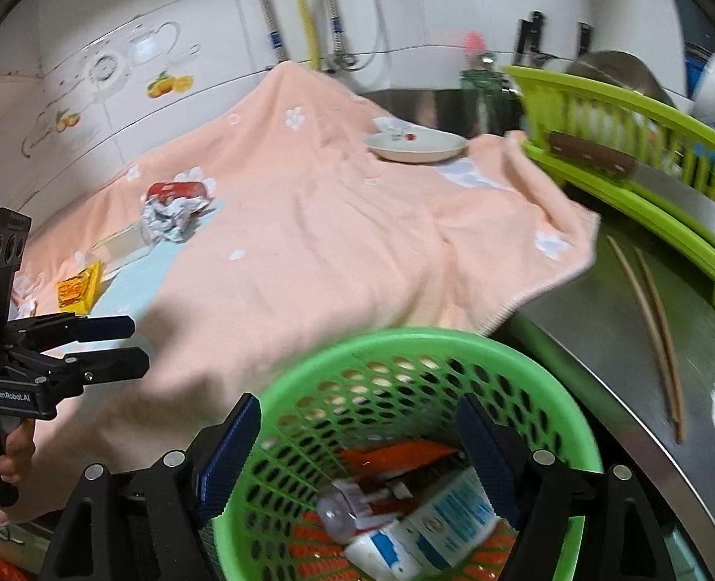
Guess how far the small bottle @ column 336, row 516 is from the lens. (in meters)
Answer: 0.237
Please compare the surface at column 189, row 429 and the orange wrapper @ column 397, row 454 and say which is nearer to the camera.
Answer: surface at column 189, row 429
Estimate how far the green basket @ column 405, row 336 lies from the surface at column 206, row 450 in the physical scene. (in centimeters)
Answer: 19.6
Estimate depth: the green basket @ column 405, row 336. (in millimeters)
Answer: 249
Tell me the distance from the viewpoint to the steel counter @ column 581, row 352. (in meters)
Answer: 0.172
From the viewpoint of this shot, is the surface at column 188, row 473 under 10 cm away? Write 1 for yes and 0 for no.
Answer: 1
